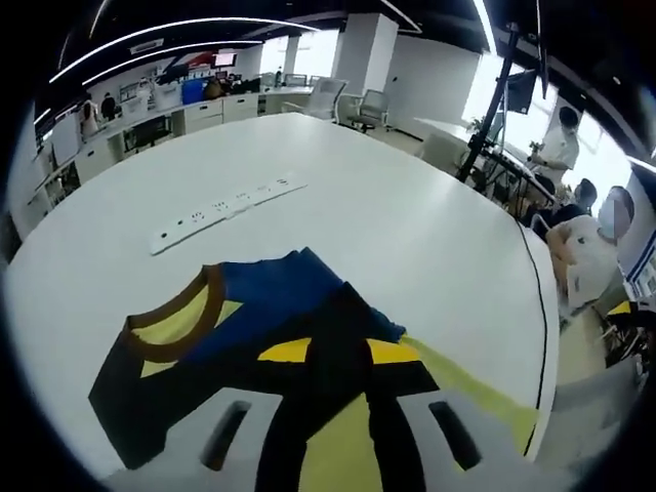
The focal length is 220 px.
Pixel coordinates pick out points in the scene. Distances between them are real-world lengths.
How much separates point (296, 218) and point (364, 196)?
0.470ft

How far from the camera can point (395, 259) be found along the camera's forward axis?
0.28 meters

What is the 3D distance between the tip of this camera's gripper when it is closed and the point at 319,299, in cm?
8.7

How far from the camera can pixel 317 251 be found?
10.65 inches

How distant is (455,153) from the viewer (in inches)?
80.02

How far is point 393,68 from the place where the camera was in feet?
11.19

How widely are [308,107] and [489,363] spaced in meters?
2.18

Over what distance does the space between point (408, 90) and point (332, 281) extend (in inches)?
196.72

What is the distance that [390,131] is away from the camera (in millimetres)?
4247

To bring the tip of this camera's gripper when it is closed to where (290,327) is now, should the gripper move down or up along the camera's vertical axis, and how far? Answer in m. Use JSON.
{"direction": "down", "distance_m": 0.023}

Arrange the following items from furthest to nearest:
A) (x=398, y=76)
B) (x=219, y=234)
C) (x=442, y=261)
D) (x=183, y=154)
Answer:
(x=398, y=76)
(x=183, y=154)
(x=442, y=261)
(x=219, y=234)

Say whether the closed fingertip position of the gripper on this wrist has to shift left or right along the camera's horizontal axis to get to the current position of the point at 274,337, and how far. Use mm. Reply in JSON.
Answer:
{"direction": "left", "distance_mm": 54}

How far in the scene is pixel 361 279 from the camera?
25.0 centimetres

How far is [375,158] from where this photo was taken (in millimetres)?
555

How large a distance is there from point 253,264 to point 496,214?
0.59 m

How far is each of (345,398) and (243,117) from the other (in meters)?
2.39

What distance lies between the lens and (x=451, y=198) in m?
0.46

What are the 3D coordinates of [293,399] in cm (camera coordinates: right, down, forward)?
(-1.5, 5.4, 6.2)

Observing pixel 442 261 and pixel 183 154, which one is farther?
pixel 183 154

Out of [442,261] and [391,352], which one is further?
[442,261]

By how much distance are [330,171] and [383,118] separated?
3.06 meters

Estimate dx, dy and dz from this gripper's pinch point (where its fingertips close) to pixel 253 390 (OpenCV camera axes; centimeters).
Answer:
(-2.8, 0.2, -6.1)

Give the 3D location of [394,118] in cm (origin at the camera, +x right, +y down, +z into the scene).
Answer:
(128.0, -292.1, 414.2)

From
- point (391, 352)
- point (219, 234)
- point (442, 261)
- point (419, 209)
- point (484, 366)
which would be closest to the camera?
point (391, 352)

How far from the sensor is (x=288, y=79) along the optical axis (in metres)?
3.06

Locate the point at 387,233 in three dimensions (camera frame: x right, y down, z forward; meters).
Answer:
(0.076, -0.022, 0.321)

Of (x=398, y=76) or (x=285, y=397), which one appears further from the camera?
(x=398, y=76)
